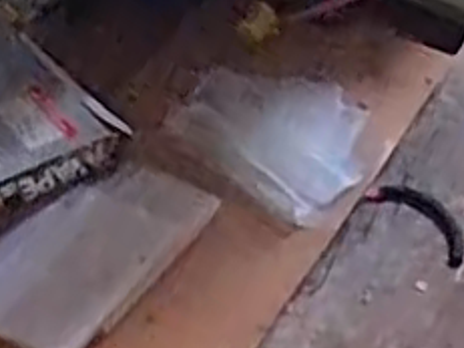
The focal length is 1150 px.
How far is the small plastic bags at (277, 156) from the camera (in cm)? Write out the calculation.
Edges: (204, 75), (355, 187)
Actual span ~ 12.4 cm
Span in pixels = sqrt((355 - 204)**2 + (187 - 75)**2) = 188 px
Depth = focal length * actual span / span in pixels = 1150 * 12.4 / 188 = 75.9 cm
